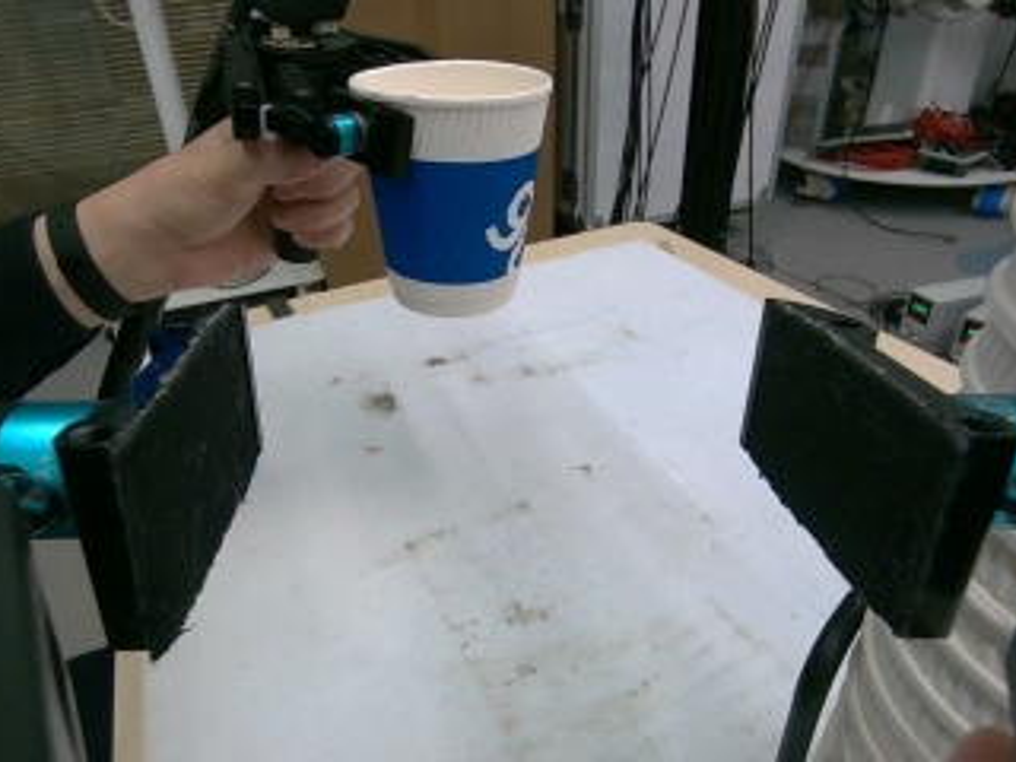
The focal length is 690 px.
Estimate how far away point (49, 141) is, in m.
2.176
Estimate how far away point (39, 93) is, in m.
2.107
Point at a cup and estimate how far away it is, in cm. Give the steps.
Position in the image: (455, 207)
Edges: (450, 61), (450, 315)
Size in the image = 315 - 61 = 254 px
True size ≈ 10.5 cm
Depth = focal length × true size / size in the image = 690 × 10.5 / 254 = 28.5 cm
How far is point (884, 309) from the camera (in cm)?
196.0
